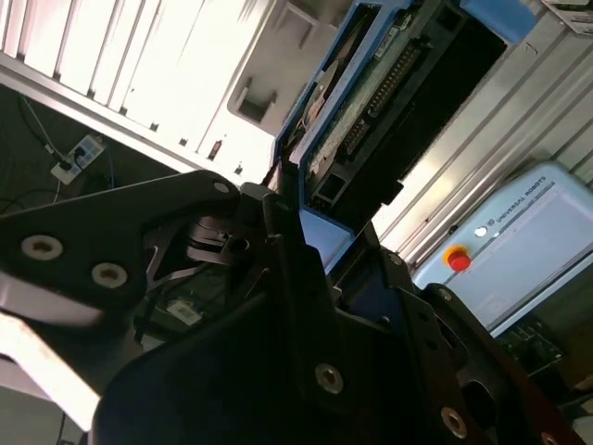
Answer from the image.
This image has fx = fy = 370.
what depth is the disk at (389, 102) at
Roughly is fine.
=> Roughly 12 centimetres.
camera to the spot at pixel (208, 400) distance pls
Roughly is fine.
=> Roughly 6 centimetres.
depth of the spot at pixel (133, 284)
Roughly is fine.
=> Roughly 7 centimetres.
Which would the camera see as farther away: the spot at pixel (119, 370) or the spot at pixel (552, 251)?
=> The spot at pixel (552, 251).
Give the depth of the spot at pixel (492, 286) relative to the camera. Roughly is fine.
=> Roughly 58 centimetres.
Do you think the spot at pixel (290, 273) or the spot at pixel (530, 348) is closer to the camera?
=> The spot at pixel (290, 273).
Q: distance between the disk at (389, 102) and the spot at pixel (552, 251)? Roughly is fine.
=> Roughly 57 centimetres.
